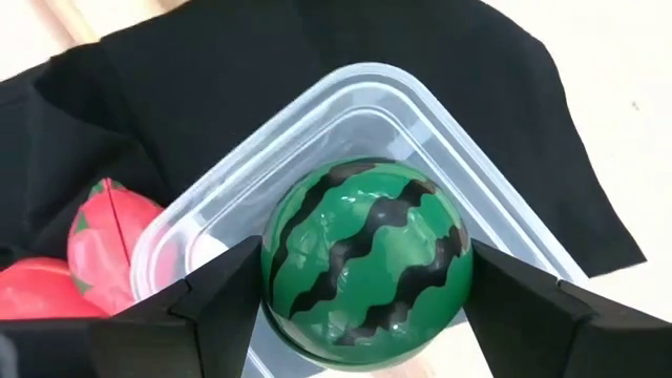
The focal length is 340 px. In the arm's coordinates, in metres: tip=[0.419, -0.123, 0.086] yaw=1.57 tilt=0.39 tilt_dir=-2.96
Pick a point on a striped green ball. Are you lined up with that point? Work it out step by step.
Striped green ball: pixel (365, 252)
Where the gripper would land: (365, 249)
Error right in the image ≈ -0.001 m
Error up in the image ≈ 0.004 m
Image right, in the arm's axes = (cos(yaw), sin(yaw)) = (cos(1.57), sin(1.57)) = (0.001, 1.000)
Image up, in the arm's axes = (-sin(yaw), cos(yaw)) = (-1.000, 0.001)
Move = error right * image right + error up * image up = -0.001 * (0.001, 1.000) + 0.004 * (-1.000, 0.001) = (-0.004, -0.001) m
Target = tip + move = (0.419, -0.123) + (-0.004, -0.001) = (0.415, -0.124) m
Length of the move = sqrt((-0.004)^2 + (-0.001)^2) = 0.004 m
Lined up (within 0.02 m)? 0.004 < 0.02, so yes
